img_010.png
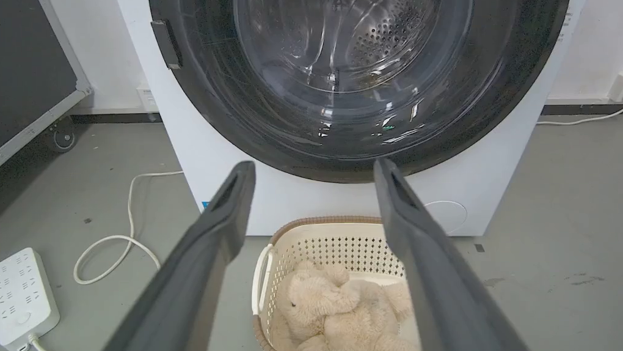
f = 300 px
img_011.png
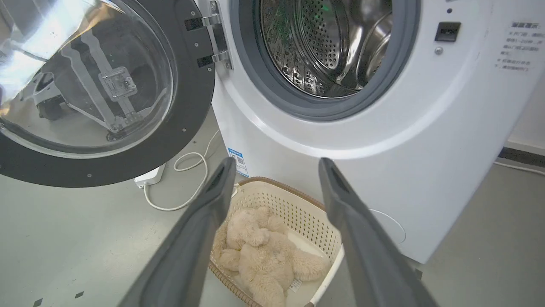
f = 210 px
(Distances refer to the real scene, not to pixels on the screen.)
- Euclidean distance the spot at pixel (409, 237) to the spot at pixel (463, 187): 7 inches
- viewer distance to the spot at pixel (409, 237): 17 inches
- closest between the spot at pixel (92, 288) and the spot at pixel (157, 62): the spot at pixel (157, 62)
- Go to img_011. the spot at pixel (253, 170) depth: 27 inches
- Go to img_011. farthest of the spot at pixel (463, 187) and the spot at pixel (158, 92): the spot at pixel (158, 92)
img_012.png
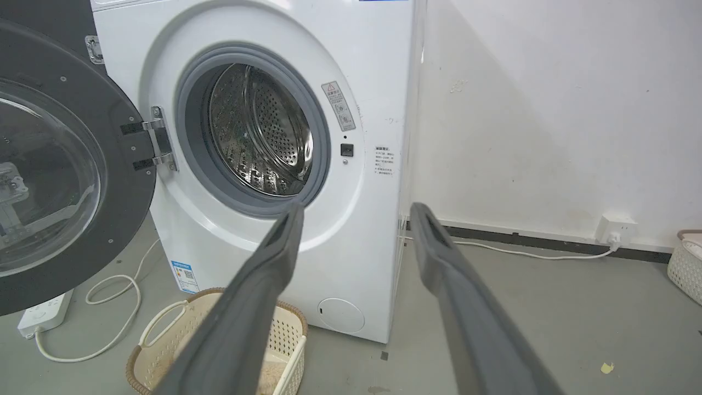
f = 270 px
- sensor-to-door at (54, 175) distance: 17 inches
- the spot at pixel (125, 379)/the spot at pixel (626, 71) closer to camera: the spot at pixel (125, 379)
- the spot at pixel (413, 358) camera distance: 25 inches
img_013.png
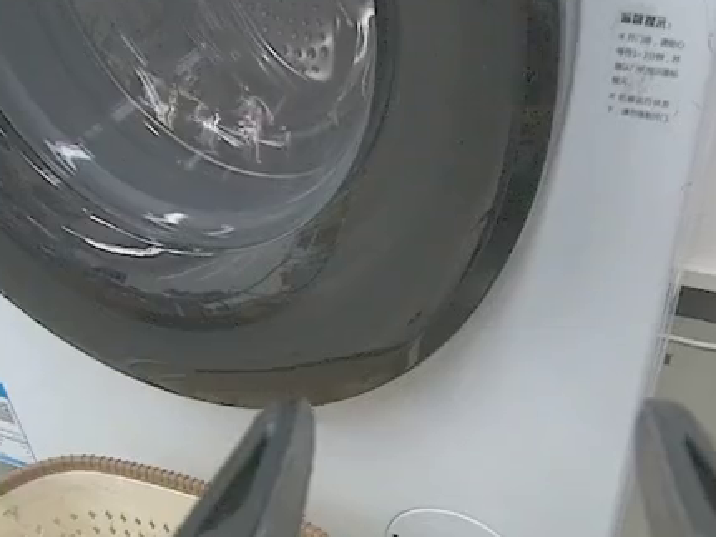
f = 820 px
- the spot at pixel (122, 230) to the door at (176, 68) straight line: 4 inches
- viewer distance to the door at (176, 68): 21 inches
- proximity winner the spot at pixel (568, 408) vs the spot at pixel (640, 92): the spot at pixel (640, 92)
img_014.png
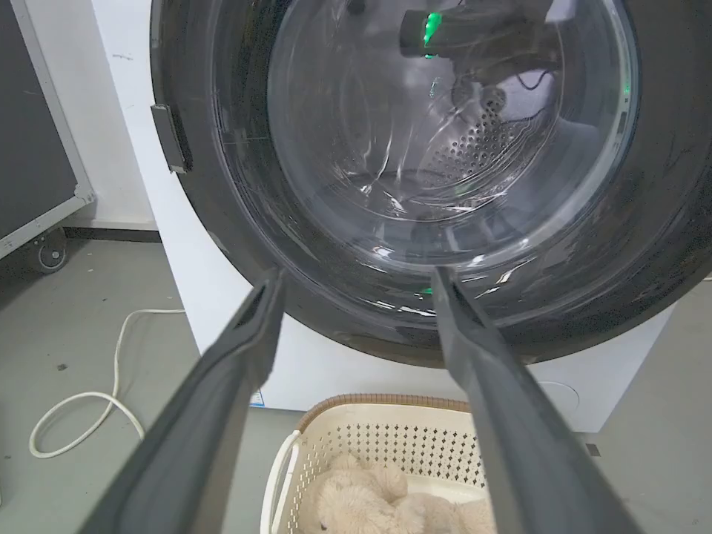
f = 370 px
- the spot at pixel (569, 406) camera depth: 20 inches
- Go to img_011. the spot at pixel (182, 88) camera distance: 18 inches
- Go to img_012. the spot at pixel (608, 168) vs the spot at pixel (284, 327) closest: the spot at pixel (284, 327)
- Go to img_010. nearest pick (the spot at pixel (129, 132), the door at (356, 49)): the door at (356, 49)
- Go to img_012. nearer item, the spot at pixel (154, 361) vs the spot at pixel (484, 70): the spot at pixel (154, 361)
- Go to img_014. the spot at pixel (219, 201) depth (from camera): 14 inches
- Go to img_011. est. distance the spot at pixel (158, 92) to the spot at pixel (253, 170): 14 inches
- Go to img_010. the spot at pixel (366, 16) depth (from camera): 16 inches
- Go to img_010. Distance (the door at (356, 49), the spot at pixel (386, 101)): 4 inches
